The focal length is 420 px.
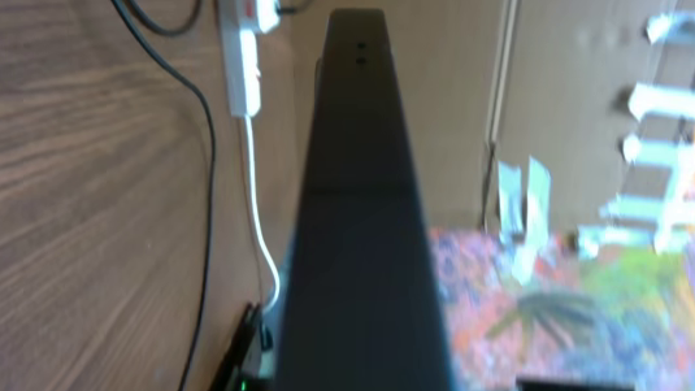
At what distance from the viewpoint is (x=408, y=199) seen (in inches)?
2.59

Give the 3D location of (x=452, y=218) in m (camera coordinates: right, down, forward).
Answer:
(0.254, 0.055, 1.012)

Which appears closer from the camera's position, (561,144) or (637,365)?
(561,144)

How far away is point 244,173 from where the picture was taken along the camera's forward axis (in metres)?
0.588

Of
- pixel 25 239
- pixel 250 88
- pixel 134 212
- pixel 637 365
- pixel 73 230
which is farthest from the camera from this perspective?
pixel 637 365

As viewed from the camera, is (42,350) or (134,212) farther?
(134,212)

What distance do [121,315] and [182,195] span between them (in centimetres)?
12.8

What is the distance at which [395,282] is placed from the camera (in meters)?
0.055

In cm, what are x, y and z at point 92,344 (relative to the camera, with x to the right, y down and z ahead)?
(-17.0, 10.0, 28.5)

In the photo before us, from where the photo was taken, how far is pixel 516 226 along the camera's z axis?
3.309 feet

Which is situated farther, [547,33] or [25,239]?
[547,33]

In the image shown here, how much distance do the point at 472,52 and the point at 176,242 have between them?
27.76 inches

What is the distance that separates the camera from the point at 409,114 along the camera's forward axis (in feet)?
3.005

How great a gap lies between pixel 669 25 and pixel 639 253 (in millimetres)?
533

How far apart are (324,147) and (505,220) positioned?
1006 mm

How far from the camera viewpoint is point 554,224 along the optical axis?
39.40 inches

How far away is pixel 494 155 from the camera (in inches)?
36.98

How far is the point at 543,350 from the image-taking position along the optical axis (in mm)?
1165

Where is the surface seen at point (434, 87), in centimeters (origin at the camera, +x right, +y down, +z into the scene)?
(18.5, -23.0, 88.8)

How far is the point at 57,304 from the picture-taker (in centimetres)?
25.1

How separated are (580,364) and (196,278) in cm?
116.2

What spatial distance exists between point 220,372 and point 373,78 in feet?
0.217

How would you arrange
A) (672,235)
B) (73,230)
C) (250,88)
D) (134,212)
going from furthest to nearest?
(672,235)
(250,88)
(134,212)
(73,230)
